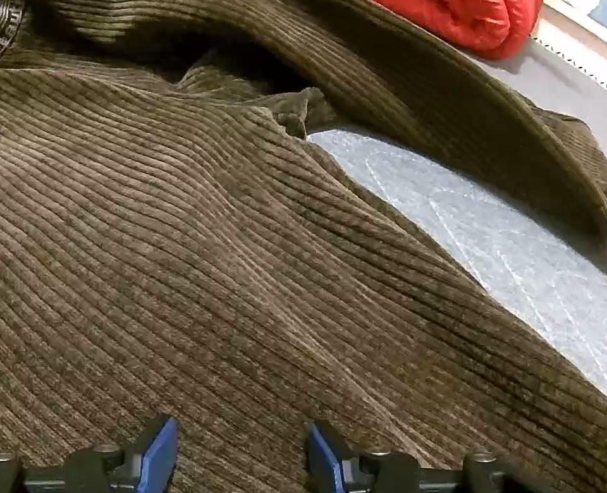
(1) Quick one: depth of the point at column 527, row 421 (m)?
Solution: It's 0.171m away.
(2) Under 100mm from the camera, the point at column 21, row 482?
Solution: yes
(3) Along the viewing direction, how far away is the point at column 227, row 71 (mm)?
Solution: 332mm, roughly.
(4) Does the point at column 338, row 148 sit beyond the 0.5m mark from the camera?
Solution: no
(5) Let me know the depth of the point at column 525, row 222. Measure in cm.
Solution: Estimated at 32.1cm.
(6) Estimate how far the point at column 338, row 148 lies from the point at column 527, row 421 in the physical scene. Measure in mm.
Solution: They're about 207mm apart.
